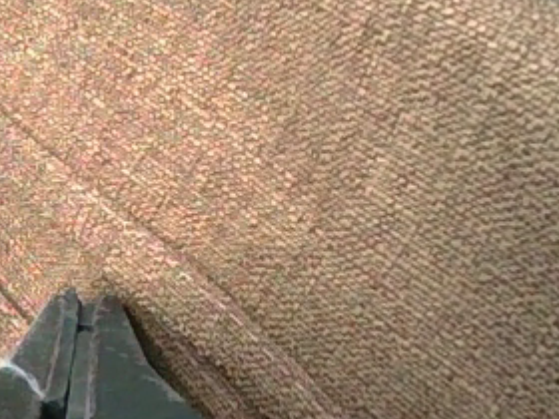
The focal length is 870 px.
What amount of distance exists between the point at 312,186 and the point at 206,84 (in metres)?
0.02

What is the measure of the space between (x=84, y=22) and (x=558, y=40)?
0.07 meters

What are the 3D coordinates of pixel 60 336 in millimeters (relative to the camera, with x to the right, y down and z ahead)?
(-30, 18, 116)

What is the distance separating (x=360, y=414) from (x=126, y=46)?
6.7 cm

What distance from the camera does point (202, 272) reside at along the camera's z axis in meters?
0.13

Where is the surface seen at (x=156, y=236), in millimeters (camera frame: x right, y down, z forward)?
(-20, 4, 137)

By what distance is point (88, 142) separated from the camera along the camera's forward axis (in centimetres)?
14.2

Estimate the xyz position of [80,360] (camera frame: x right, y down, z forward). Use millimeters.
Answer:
(-25, 19, 107)

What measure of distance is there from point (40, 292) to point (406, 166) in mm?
70

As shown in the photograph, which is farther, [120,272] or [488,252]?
[120,272]

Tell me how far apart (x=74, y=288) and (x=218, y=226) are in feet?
0.10

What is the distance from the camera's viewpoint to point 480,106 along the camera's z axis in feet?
0.37

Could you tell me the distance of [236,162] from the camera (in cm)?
13.0

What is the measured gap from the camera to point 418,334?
118 millimetres

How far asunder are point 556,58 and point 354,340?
0.145ft

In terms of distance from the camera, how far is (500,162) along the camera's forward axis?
0.11 metres

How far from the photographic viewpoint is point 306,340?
125 millimetres

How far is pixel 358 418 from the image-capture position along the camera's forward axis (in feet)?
0.40

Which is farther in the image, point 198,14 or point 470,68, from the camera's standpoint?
point 198,14

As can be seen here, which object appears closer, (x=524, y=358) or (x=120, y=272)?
(x=524, y=358)

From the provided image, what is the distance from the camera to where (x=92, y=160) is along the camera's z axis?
142 mm
